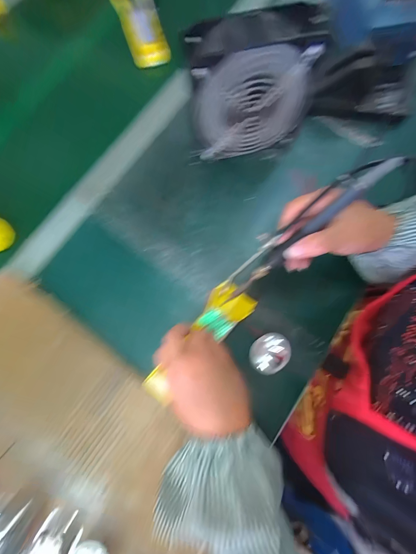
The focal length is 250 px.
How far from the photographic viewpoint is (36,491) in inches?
11.26

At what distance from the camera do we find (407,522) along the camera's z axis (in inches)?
6.39

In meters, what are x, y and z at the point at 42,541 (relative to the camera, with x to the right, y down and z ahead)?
(-0.172, 0.277, 0.261)

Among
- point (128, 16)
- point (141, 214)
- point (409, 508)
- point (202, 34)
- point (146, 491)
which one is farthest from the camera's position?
point (128, 16)

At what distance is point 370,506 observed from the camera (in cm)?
19.1

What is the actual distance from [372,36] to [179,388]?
52.9cm

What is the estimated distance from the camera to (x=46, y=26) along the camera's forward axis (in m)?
0.763

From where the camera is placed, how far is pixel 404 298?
0.254 meters

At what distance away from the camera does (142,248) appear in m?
0.363

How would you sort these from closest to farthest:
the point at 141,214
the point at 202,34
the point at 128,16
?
the point at 202,34
the point at 141,214
the point at 128,16

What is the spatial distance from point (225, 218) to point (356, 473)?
0.314m

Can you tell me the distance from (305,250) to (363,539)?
236 mm

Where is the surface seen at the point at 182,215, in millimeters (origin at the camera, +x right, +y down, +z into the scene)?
(-39, -93, 371)

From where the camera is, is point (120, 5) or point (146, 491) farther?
point (120, 5)

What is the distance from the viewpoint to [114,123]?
106.8 cm

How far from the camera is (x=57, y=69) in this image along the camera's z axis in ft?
2.953

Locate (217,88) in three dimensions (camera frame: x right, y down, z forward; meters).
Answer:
(0.010, -0.209, 0.271)

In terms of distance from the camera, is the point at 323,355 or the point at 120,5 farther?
the point at 120,5

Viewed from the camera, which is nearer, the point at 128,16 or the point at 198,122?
the point at 198,122

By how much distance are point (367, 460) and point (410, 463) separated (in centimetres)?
3.8

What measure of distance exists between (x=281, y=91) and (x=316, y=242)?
19.4 cm

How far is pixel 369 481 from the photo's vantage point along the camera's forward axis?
0.640ft

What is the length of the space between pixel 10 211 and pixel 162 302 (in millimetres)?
1528
